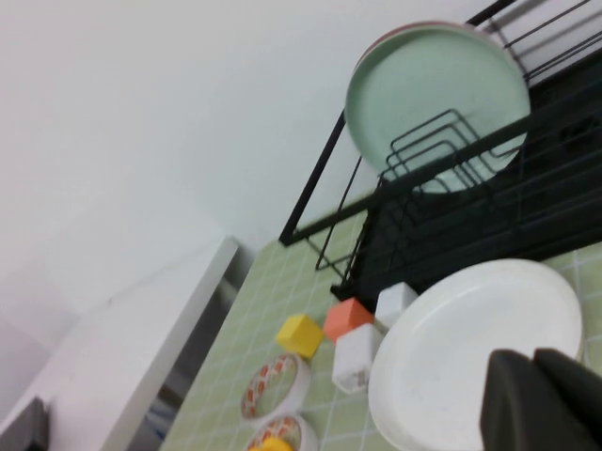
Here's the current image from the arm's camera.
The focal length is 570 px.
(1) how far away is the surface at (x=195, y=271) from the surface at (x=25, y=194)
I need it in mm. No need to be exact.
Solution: 405 mm
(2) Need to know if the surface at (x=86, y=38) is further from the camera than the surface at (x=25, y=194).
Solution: no
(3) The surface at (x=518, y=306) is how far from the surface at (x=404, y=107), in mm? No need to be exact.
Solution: 252 mm
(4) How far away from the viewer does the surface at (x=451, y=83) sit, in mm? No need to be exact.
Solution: 565 mm
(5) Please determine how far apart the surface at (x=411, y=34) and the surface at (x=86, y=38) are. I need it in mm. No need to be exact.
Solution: 525 mm
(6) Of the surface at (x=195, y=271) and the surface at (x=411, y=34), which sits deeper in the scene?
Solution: the surface at (x=195, y=271)
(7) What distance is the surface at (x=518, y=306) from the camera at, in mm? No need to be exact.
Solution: 446 mm
